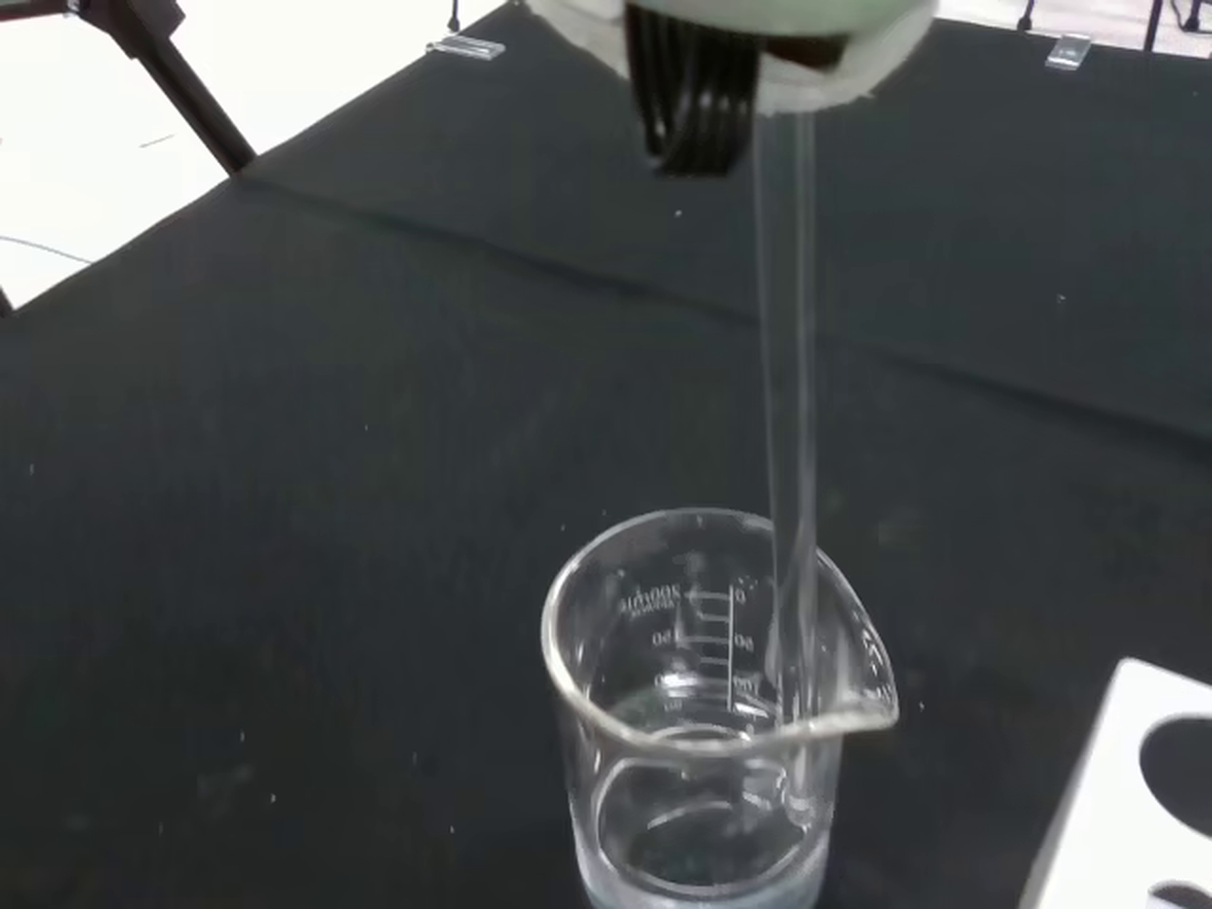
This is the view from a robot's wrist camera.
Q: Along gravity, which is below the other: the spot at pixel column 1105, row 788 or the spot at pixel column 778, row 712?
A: The spot at pixel column 778, row 712.
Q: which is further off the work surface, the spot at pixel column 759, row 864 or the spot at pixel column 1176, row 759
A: The spot at pixel column 1176, row 759.
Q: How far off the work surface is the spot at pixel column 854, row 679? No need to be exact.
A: 4 in.
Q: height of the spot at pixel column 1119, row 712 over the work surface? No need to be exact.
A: 4 in.
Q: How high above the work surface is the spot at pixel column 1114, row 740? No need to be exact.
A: 3 in.
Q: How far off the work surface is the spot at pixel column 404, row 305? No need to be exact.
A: 0 in.
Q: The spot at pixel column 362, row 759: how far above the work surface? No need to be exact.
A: 0 in.
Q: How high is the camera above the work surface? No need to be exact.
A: 12 in.
